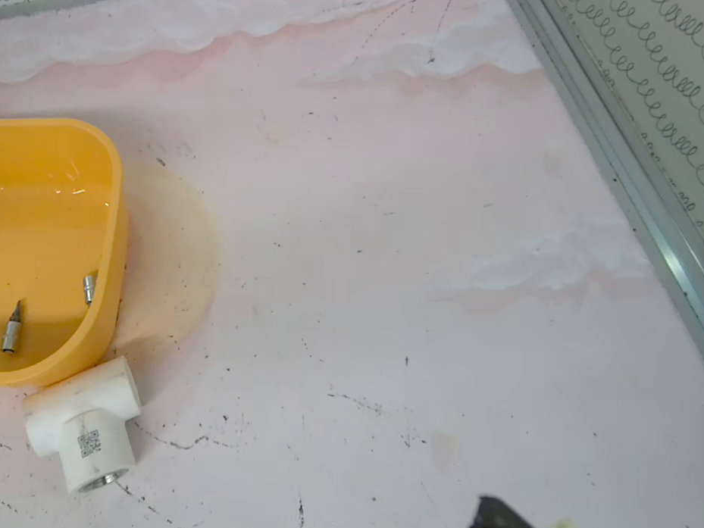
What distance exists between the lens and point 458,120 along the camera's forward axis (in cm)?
41.5

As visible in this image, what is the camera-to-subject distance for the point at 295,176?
37.6cm

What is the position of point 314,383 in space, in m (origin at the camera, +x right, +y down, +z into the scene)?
(-0.026, 0.068, 0.319)

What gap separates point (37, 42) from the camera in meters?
0.401

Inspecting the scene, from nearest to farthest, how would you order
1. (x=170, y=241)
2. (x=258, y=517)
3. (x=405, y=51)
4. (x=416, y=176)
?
(x=258, y=517) < (x=170, y=241) < (x=416, y=176) < (x=405, y=51)

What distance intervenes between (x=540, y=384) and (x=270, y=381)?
0.516 ft

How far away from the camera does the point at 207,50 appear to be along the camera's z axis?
0.419 metres

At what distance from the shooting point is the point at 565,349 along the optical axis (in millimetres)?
351

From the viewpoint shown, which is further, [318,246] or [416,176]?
[416,176]

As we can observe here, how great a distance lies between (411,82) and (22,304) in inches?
13.11

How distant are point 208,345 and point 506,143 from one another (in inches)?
10.08

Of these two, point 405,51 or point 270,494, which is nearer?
point 270,494

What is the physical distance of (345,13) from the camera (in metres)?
0.452

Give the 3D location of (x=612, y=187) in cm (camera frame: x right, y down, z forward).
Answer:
(17.1, -5.1, 40.7)

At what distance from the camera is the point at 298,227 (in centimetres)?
36.0

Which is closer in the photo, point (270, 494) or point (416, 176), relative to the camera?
point (270, 494)

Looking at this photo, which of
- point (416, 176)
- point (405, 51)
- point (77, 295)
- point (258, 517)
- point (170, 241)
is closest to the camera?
point (258, 517)

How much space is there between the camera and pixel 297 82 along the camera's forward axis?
41.3cm

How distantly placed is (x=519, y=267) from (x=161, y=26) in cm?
34.3

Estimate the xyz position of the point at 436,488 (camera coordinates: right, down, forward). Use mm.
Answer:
(41, 115, 306)

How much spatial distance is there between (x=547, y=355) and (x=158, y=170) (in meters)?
0.284

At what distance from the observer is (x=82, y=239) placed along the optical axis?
32.8cm

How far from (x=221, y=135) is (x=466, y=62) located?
205mm
